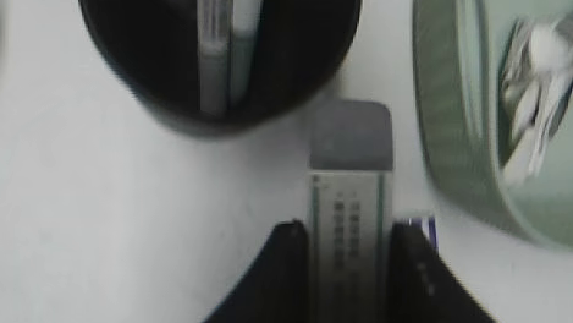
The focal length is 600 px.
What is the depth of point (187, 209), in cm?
27.2
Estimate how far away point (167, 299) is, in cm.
26.4
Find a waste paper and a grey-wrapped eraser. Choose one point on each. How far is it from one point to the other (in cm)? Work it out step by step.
Waste paper: pixel (547, 88), depth ≈ 30.8 cm
Grey-wrapped eraser: pixel (352, 203), depth ≈ 10.5 cm
Gap in the image plane ≈ 10.9 cm
Depth gap = 30.8 - 10.5 = 20.3 cm
Straight-line distance = √(gap in the image plane² + depth gap²) = √(10.9² + 20.3²) = 23.0 cm
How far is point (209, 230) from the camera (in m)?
0.273
